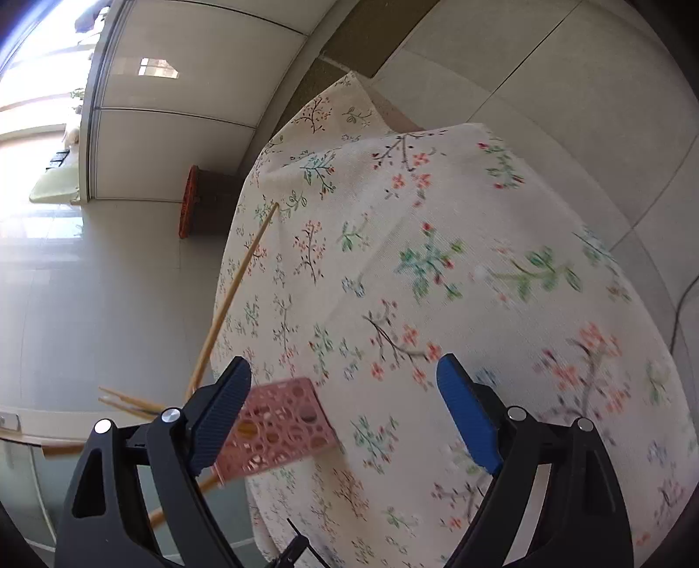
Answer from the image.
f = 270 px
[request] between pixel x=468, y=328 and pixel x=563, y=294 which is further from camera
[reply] pixel x=468, y=328
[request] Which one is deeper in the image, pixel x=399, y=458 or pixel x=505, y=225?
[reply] pixel x=399, y=458
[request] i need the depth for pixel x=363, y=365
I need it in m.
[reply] 0.181
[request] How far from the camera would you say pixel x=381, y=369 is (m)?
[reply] 0.168
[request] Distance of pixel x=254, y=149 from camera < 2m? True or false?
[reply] true
